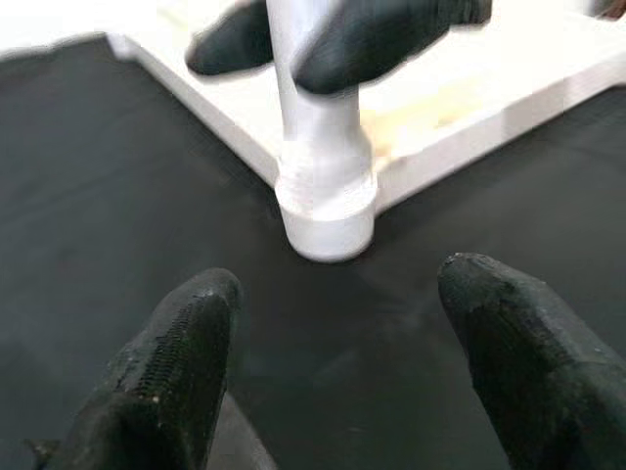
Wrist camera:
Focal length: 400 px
what is distance of the surface at (189,446) to the camera
Use centimeters. Tell me briefly. -> Approximately 6.4 cm.
What distance is the surface at (129,229) from the camera at? Use centimeters. Tell me briefly. -> It's 24.6 cm away.
Tell me if the surface at (433,188) is nearer to the camera than 47 cm. -> Yes.
Guess how far the surface at (575,166) is from the lens. Use centimeters. Tell me briefly. -> The surface at (575,166) sits about 25.3 cm away.
Give the 3D distance separating the surface at (189,446) and the surface at (201,426). Use centimeters. Tell me briefly. -> Around 0.7 cm.
